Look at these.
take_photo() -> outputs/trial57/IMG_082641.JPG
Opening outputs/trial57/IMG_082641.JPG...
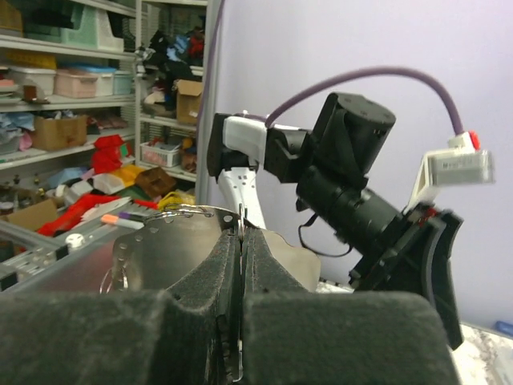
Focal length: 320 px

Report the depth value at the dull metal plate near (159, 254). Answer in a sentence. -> Measured from the camera, the dull metal plate near (159, 254) is 17.5cm away.
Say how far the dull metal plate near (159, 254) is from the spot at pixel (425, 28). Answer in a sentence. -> The spot at pixel (425, 28) lies at a distance from the dull metal plate near (159, 254) of about 63.1cm.
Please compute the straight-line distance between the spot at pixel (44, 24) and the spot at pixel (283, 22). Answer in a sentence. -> Measured in 3D, the distance from the spot at pixel (44, 24) to the spot at pixel (283, 22) is 201.2cm.
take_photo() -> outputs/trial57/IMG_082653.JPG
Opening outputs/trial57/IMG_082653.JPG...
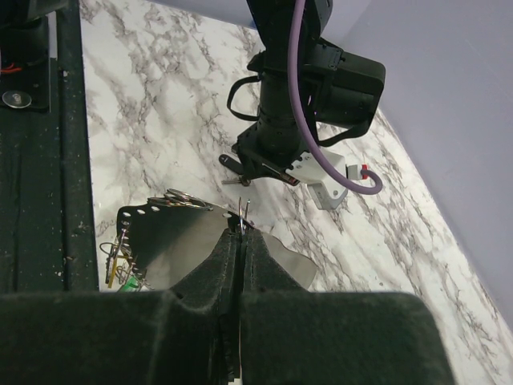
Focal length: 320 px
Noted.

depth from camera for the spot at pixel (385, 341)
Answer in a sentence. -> In this image, the depth of the spot at pixel (385, 341) is roughly 2.9cm.
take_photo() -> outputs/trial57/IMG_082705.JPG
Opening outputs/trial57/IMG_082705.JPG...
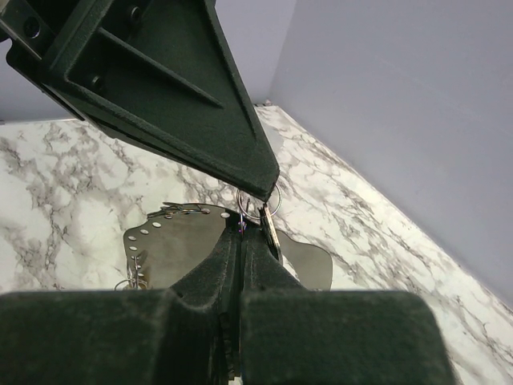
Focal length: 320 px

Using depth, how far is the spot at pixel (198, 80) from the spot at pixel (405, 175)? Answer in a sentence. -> Measured point to point, the spot at pixel (198, 80) and the spot at pixel (405, 175) are 64.9cm apart.
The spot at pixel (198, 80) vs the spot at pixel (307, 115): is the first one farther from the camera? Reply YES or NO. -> NO
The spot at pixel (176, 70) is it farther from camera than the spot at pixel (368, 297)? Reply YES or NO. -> YES
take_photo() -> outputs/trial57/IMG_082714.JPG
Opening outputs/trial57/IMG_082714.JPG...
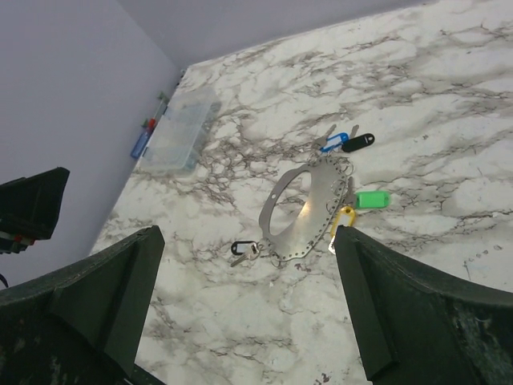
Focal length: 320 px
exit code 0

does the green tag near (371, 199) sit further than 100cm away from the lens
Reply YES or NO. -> NO
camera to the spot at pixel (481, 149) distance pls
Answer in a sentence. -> In this image, the depth of the spot at pixel (481, 149) is roughly 37.5cm.
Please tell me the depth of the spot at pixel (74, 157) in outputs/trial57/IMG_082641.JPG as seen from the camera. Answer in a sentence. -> The spot at pixel (74, 157) in outputs/trial57/IMG_082641.JPG sits 227.8cm from the camera.
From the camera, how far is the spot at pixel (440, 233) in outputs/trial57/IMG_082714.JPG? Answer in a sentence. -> The z-distance from the camera to the spot at pixel (440, 233) in outputs/trial57/IMG_082714.JPG is 35.6cm.
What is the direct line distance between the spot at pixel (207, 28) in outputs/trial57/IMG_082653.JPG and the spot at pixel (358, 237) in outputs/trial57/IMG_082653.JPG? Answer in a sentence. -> The spot at pixel (207, 28) in outputs/trial57/IMG_082653.JPG and the spot at pixel (358, 237) in outputs/trial57/IMG_082653.JPG sit about 54.0cm from each other.
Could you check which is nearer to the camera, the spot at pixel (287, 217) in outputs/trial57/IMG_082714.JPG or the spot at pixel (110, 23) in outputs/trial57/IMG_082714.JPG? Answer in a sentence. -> Of the spot at pixel (287, 217) in outputs/trial57/IMG_082714.JPG and the spot at pixel (110, 23) in outputs/trial57/IMG_082714.JPG, nearest the camera position is the spot at pixel (287, 217) in outputs/trial57/IMG_082714.JPG.
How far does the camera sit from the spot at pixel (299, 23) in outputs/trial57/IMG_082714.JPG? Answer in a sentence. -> Seen from the camera, the spot at pixel (299, 23) in outputs/trial57/IMG_082714.JPG lies at a depth of 67.9cm.
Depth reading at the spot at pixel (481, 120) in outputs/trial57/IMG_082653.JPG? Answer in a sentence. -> The spot at pixel (481, 120) in outputs/trial57/IMG_082653.JPG appears at a camera distance of 64.9cm.
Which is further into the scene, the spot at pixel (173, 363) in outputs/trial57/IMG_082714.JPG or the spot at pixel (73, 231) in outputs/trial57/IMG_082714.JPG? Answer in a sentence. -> Comparing the spot at pixel (73, 231) in outputs/trial57/IMG_082714.JPG and the spot at pixel (173, 363) in outputs/trial57/IMG_082714.JPG, the more distant object is the spot at pixel (73, 231) in outputs/trial57/IMG_082714.JPG.
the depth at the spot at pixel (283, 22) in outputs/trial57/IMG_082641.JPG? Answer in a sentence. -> Along the camera's viewing axis, the spot at pixel (283, 22) in outputs/trial57/IMG_082641.JPG is 64.1cm out.
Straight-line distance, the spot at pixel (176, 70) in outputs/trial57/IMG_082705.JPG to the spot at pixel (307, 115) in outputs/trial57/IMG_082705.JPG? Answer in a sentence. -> The real-world distance between the spot at pixel (176, 70) in outputs/trial57/IMG_082705.JPG and the spot at pixel (307, 115) in outputs/trial57/IMG_082705.JPG is approximately 77.6cm.
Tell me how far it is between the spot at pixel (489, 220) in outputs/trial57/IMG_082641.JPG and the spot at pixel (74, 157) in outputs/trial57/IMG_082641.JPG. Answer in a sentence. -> The estimated distance from the spot at pixel (74, 157) in outputs/trial57/IMG_082641.JPG to the spot at pixel (489, 220) in outputs/trial57/IMG_082641.JPG is 247.3cm.
